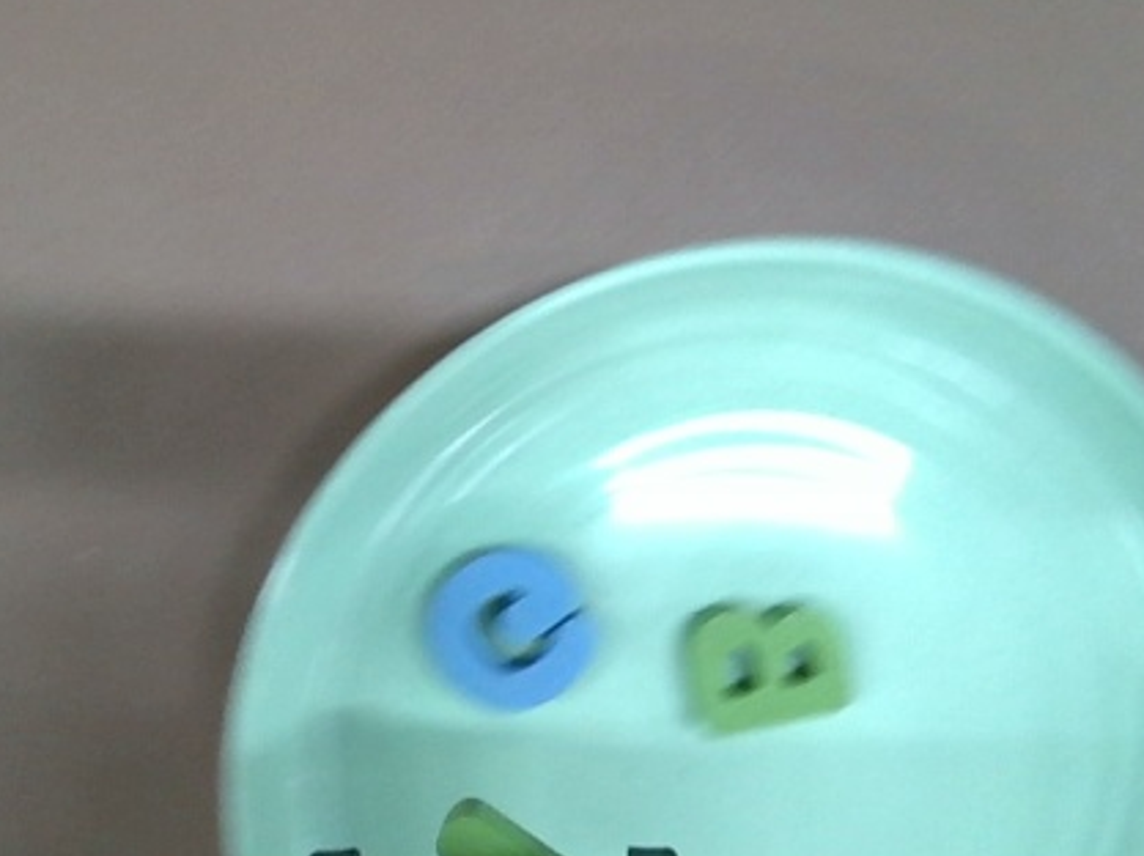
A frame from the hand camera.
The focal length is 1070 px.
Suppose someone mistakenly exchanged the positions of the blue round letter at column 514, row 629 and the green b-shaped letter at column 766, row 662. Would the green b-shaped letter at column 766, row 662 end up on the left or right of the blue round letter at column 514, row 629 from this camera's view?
left

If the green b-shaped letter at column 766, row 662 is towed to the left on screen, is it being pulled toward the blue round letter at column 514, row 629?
yes

